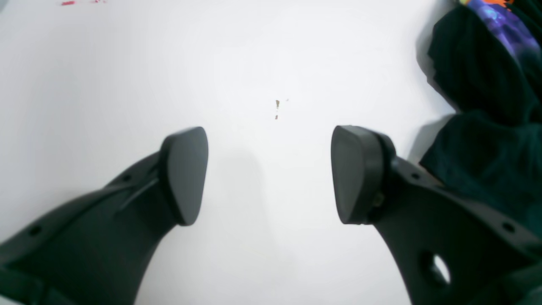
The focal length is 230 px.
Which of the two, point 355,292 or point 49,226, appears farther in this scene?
point 355,292

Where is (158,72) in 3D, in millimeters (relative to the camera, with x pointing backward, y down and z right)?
(-269, -96, -137)

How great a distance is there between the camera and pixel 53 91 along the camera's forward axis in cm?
25.7

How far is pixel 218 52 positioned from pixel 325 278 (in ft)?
0.88

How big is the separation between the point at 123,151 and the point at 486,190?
34.1 cm

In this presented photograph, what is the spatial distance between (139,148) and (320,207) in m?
0.19

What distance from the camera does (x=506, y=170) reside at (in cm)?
20.1

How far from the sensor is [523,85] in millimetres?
209

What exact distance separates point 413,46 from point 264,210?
25.9 cm

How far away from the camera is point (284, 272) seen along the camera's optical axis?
0.19m

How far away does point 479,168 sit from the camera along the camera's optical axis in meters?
0.20

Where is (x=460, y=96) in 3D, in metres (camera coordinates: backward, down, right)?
(-0.234, -0.060, 0.189)

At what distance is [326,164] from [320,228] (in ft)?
0.20

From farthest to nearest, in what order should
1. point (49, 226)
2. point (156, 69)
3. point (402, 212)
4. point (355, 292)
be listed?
point (156, 69) > point (355, 292) > point (402, 212) > point (49, 226)

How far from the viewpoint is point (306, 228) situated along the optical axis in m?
0.20

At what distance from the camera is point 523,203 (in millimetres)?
197

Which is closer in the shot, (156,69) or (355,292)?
(355,292)

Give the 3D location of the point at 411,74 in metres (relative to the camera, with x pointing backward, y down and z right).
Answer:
(-0.257, -0.090, 0.153)

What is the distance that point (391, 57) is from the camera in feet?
0.88

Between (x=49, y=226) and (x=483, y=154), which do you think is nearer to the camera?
(x=49, y=226)

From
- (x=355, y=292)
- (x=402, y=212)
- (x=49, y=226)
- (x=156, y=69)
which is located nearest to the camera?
(x=49, y=226)

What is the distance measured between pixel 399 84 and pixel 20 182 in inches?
15.76

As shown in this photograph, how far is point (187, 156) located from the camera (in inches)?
3.61
